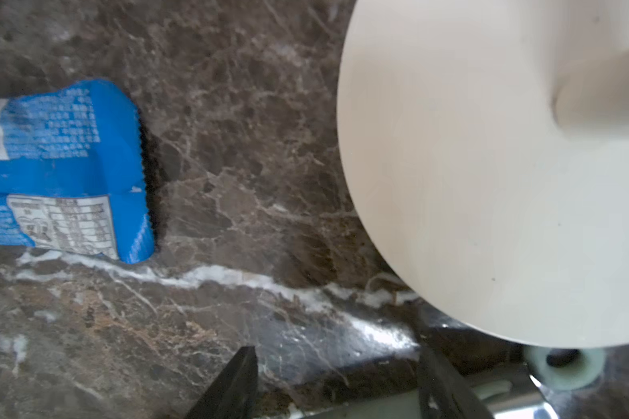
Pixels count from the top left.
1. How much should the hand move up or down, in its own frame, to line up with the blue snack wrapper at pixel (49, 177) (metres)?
Shift 0.054 metres up.
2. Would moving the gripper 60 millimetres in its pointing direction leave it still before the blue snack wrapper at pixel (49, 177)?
no
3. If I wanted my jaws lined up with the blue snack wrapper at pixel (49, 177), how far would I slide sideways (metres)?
Something like 0.103 metres left.
